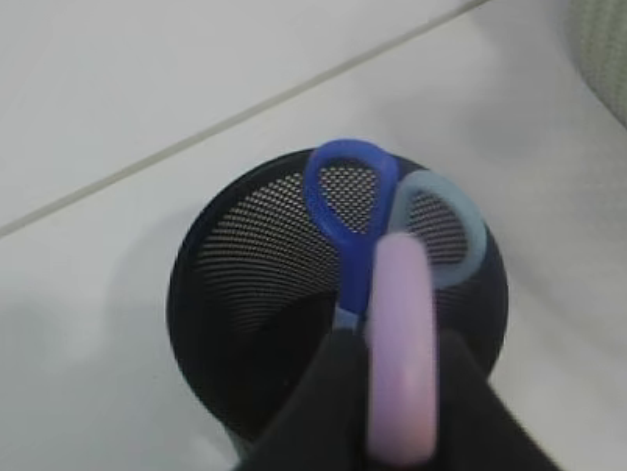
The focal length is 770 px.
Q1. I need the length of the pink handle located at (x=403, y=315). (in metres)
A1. About 0.029 m.

